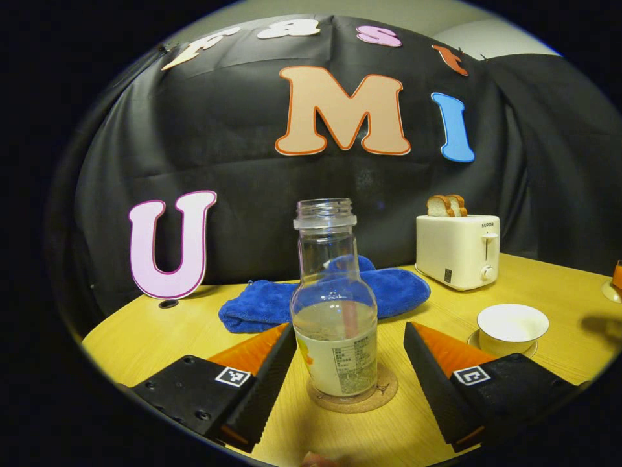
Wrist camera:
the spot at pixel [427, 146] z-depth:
0.474 meters
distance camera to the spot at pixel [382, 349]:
0.202 meters
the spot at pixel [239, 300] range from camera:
0.323 meters
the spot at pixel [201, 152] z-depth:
0.445 meters
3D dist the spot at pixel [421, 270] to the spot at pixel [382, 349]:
0.306 meters
